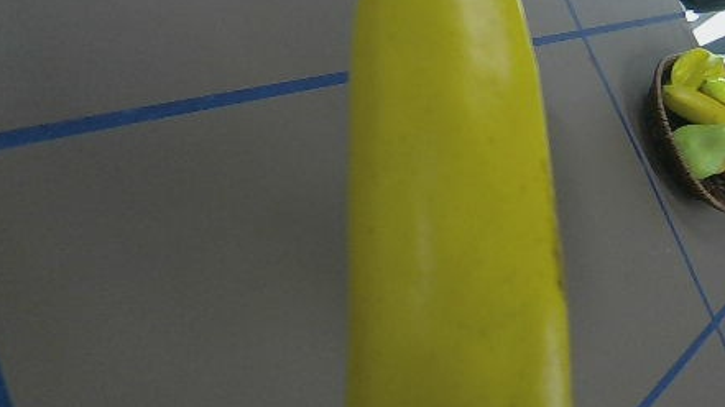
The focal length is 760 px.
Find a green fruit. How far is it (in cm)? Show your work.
Pixel: (704, 145)
Opposite edges: (705, 125), (705, 178)
Size in pixels = 178 - 125 = 53 px
Actual size: about 6.7 cm
Distance from the camera = focal length * actual size / size in pixels = 760 * 6.7 / 53 = 96.1 cm
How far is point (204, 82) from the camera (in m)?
0.526
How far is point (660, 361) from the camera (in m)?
0.790
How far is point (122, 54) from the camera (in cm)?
49.0
